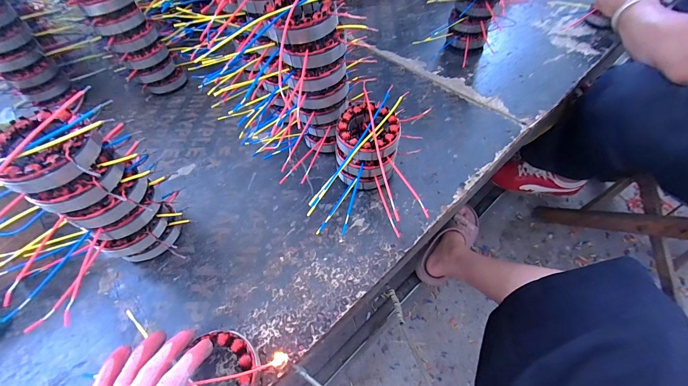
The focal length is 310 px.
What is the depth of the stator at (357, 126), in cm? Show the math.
Edge pixels: (336, 132), (400, 132)
True size: about 8.9 cm
Size in the image = 400 - 336 = 64 px
Distance = focal length * true size / size in the image = 310 * 8.9 / 64 = 43.1 cm
